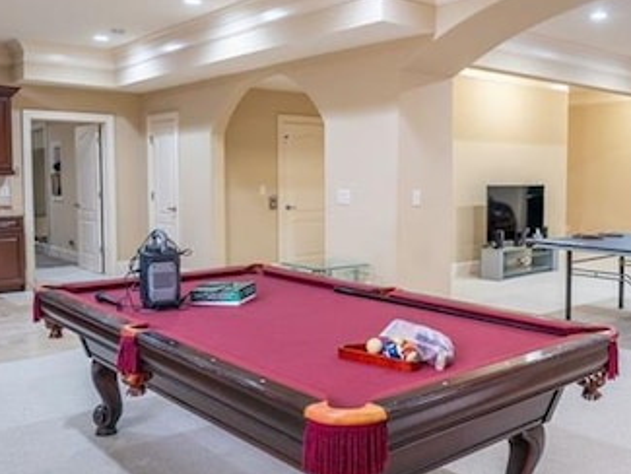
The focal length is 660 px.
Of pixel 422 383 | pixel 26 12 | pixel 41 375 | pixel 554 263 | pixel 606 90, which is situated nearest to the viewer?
pixel 422 383

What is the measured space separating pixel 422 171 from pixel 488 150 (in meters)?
3.64

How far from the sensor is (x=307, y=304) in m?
3.18

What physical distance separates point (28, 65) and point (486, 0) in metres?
5.49

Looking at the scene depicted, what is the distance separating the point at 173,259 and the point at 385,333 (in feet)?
3.96

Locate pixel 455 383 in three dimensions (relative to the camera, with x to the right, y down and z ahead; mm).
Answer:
(395, 411, 1837)

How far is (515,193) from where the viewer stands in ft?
29.2

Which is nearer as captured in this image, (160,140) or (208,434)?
(208,434)

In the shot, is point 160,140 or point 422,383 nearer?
point 422,383

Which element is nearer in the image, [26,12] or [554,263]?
[26,12]

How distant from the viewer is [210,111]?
298 inches

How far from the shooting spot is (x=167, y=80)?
768 centimetres

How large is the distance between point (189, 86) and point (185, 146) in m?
0.71

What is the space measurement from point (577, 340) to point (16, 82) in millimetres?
7518

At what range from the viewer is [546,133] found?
9448mm

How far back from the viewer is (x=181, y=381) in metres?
2.27

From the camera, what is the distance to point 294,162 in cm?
869

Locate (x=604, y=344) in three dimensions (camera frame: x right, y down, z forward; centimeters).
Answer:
(105, 39, 230)

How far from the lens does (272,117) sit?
8592 mm

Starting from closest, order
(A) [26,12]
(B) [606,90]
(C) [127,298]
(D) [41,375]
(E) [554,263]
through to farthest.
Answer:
(C) [127,298] < (D) [41,375] < (A) [26,12] < (B) [606,90] < (E) [554,263]

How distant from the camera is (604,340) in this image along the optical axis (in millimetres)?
2305

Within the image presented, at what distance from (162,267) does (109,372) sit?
76cm

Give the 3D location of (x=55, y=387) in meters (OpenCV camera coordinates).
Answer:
(-1.60, 0.94, 4.42)
